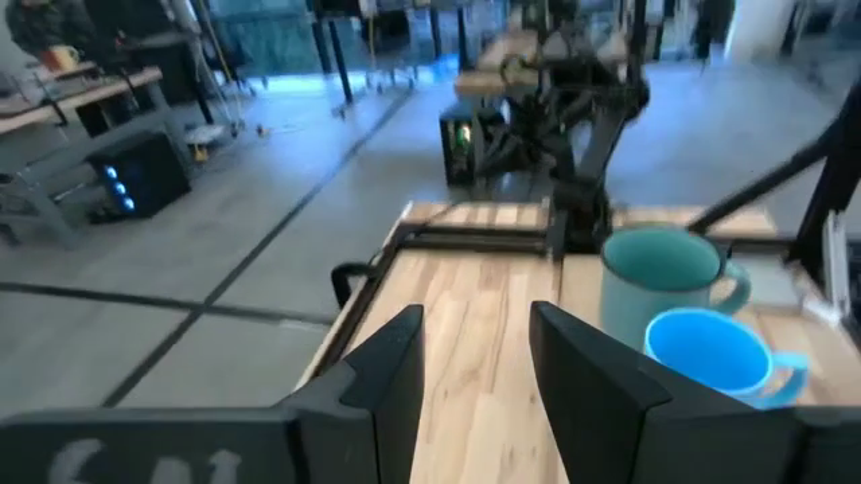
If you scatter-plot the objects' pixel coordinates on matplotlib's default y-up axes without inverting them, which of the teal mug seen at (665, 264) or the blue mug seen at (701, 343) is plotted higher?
the blue mug
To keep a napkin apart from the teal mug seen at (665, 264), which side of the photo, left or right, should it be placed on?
left
